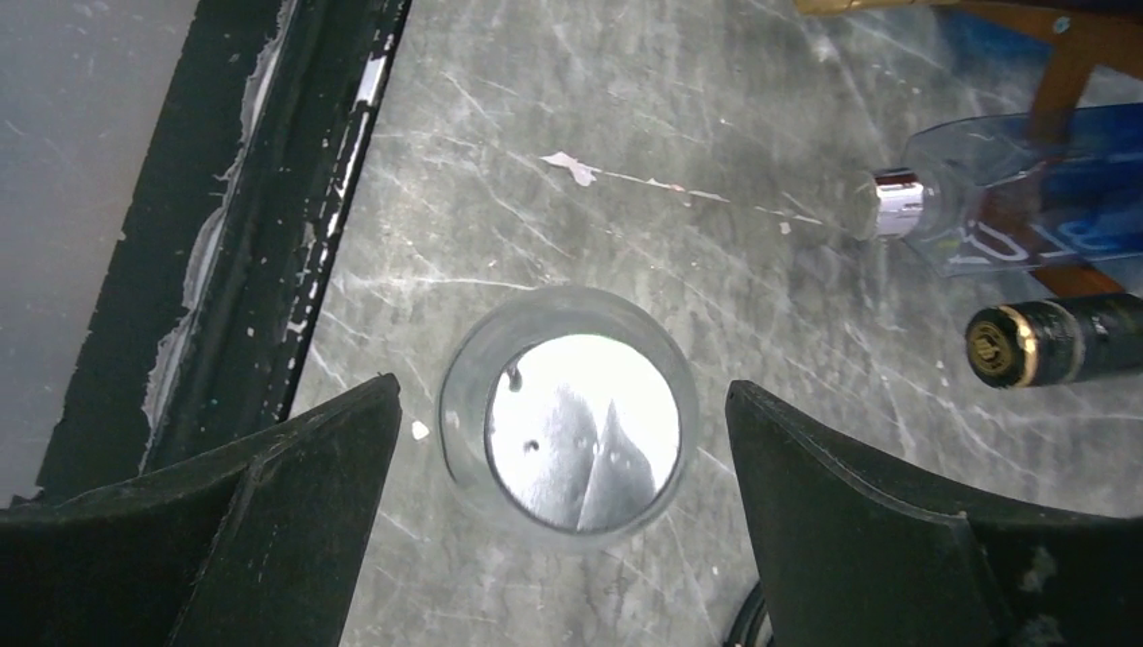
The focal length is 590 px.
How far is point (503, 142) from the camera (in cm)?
35.2
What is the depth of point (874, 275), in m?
0.351
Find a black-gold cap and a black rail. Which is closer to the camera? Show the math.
Black-gold cap: at (1053, 343), depth: about 18.5 cm
Black rail: at (310, 177), depth: about 34.3 cm
Depths: 18.5 < 34.3
Closer to the camera: black-gold cap
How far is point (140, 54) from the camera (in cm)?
34.6
